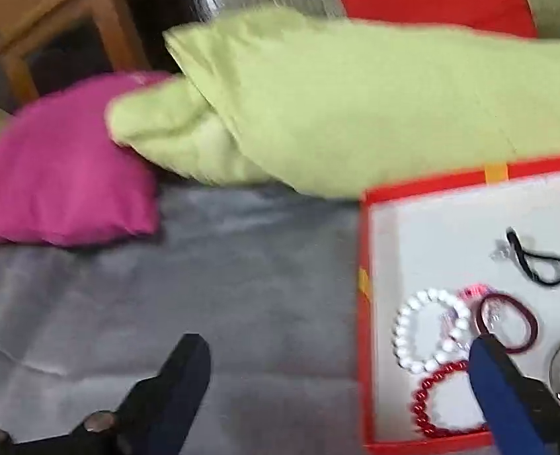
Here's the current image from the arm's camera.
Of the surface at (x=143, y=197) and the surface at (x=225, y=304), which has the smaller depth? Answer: surface at (x=225, y=304)
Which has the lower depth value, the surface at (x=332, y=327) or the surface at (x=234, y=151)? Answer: surface at (x=332, y=327)
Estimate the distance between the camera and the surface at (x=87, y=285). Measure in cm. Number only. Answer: 51.7
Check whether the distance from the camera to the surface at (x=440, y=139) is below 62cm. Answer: Yep
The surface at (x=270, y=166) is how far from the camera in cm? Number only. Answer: 41.7
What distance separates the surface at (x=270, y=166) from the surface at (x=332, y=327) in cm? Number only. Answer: 18.1
